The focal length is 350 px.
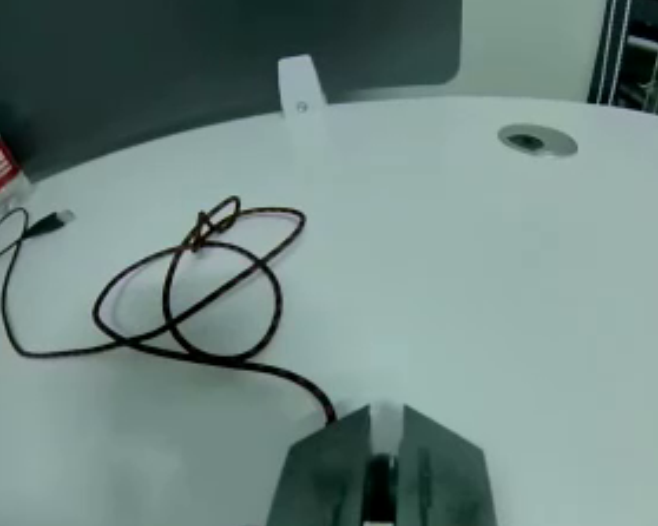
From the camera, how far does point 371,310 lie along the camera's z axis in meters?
0.16

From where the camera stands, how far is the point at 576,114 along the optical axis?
31.2 centimetres

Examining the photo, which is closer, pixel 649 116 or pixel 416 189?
pixel 416 189

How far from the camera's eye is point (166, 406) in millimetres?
140

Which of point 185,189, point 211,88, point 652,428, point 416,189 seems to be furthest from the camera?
point 211,88

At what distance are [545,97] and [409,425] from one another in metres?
0.56

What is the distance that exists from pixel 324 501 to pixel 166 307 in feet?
0.45

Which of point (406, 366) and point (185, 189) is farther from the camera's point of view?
point (185, 189)

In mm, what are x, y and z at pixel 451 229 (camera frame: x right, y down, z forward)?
(67, -20, 193)

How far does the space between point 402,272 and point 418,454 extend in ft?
0.31

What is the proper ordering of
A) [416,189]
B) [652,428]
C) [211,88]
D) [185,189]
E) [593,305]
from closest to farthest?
[652,428]
[593,305]
[416,189]
[185,189]
[211,88]

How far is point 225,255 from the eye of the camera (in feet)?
0.69

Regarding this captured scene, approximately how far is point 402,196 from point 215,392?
0.517 feet

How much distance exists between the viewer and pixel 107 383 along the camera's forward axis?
0.514 ft

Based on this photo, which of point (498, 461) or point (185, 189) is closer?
point (498, 461)

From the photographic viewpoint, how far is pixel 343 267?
184mm

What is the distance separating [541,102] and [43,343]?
47.2 centimetres

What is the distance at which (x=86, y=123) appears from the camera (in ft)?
1.30

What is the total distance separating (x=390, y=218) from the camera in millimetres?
209

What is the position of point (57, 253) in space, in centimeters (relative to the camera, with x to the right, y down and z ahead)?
(-22.5, -1.9, 27.1)

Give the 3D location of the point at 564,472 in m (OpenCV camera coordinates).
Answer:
(0.079, 0.067, 0.088)

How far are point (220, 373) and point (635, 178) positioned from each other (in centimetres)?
30.6

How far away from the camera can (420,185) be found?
232 millimetres
